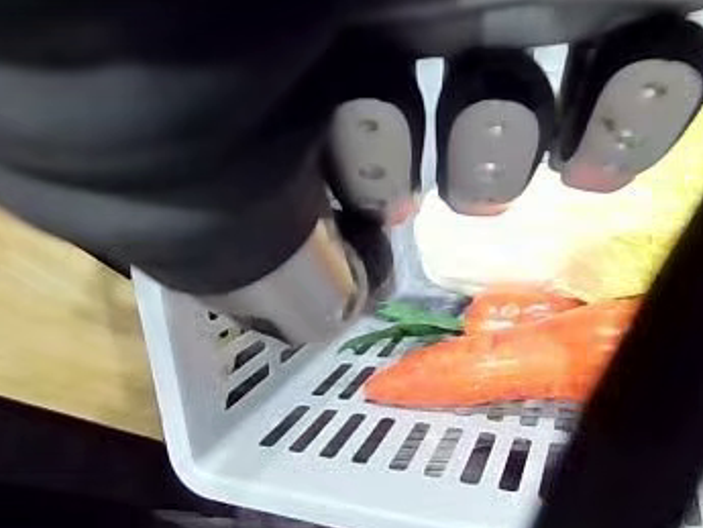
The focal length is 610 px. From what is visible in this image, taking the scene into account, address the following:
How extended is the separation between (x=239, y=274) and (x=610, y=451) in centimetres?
5.0

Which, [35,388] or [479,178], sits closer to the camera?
[479,178]

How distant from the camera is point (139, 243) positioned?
72 millimetres

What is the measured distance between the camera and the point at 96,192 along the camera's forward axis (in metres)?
0.07

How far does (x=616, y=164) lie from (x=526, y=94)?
2.5 centimetres

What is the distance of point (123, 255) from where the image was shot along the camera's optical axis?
7.5cm

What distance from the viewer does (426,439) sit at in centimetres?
30.6

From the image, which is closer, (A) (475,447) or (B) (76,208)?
(B) (76,208)

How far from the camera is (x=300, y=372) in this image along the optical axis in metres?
0.34

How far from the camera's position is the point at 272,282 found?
3.55 inches

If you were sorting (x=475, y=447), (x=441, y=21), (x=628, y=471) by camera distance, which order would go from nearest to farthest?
(x=628, y=471)
(x=441, y=21)
(x=475, y=447)

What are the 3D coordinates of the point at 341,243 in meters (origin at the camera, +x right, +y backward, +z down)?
(-0.002, -0.102, -0.003)

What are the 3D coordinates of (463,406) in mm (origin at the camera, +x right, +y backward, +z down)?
(58, -320, 74)

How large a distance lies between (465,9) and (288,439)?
0.891ft

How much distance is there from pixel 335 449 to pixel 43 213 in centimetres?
26.0

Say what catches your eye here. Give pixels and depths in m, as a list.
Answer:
- basket (353, 437): 0.314 m

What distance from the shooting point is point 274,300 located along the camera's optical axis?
9.5 cm

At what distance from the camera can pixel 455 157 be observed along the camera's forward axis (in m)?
0.10
